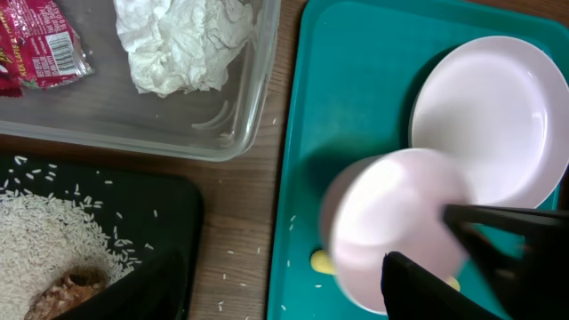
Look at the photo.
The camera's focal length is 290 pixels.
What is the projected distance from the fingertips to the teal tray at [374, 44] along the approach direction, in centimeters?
Looks like 23.1cm.
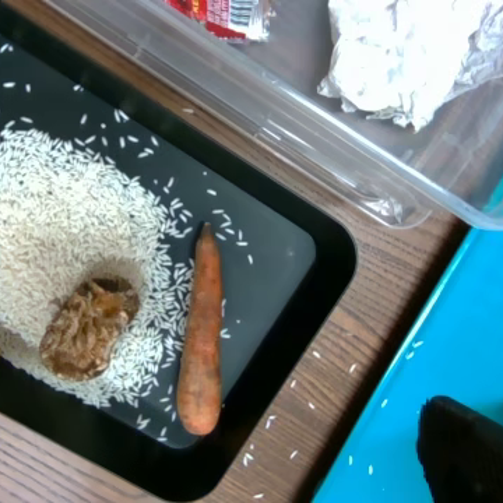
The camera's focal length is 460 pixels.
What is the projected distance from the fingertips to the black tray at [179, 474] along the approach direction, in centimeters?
Looks like 11.9cm.
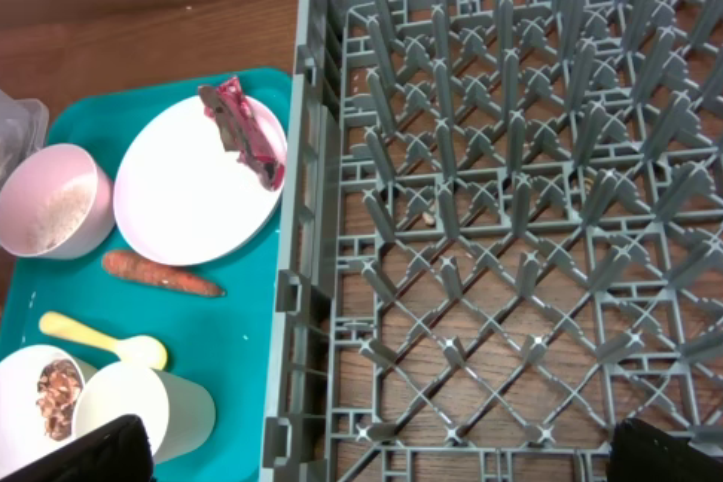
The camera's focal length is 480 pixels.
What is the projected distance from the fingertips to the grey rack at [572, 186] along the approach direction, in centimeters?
Looks like 31.2cm.
